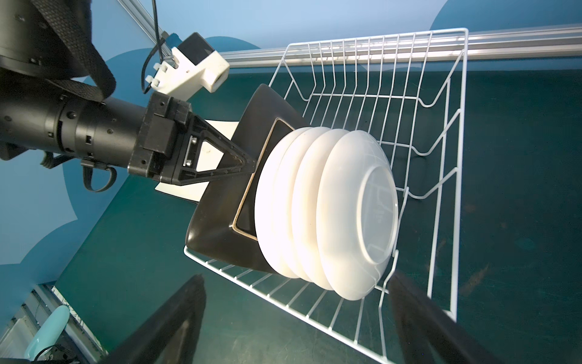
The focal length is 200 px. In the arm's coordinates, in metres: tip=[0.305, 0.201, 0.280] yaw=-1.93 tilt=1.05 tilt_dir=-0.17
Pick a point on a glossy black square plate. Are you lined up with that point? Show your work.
Glossy black square plate: at (220, 227)
Spot straight below the gripper: (334, 292)
Gap right in the image: about -0.105 m
Gap up in the image: about 0.057 m
Image right, in the arm's axes = (cos(yaw), sin(yaw)) = (cos(-1.93), sin(-1.93)) = (-0.352, -0.936)
Image up, in the arm's axes = (-sin(yaw), cos(yaw)) = (0.936, -0.352)
Move = gap right * image right + gap up * image up = -0.105 * (-0.352, -0.936) + 0.057 * (0.936, -0.352) = (0.090, 0.078) m
New position = tip + move = (0.305, 0.201) + (0.090, 0.078) = (0.395, 0.279) m
Length of the move = sqrt(0.090^2 + 0.078^2) = 0.119 m
Lined up (within 0.02 m)? 0.119 >= 0.02, so no
